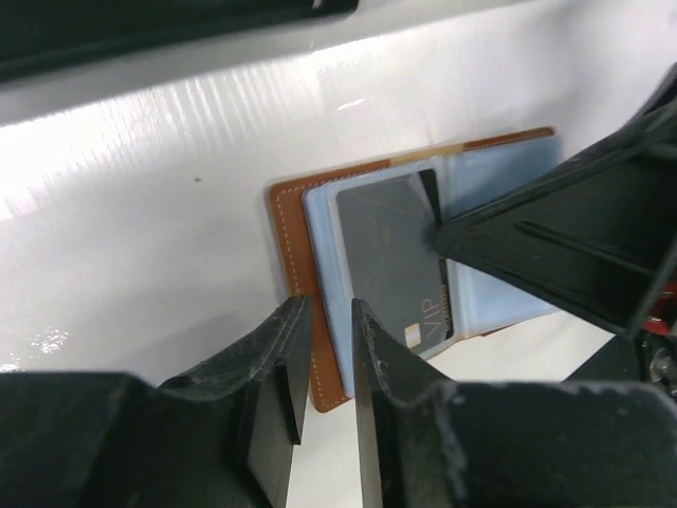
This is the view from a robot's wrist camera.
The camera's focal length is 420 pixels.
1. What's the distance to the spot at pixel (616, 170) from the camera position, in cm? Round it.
~15 centimeters
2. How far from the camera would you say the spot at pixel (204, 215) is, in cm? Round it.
~15 centimeters
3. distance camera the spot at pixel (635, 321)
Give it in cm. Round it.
~15 centimeters
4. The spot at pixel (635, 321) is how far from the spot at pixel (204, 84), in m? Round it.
~0.17 meters
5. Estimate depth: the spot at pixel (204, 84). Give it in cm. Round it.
~14 centimeters
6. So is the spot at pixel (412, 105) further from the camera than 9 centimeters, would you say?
Yes
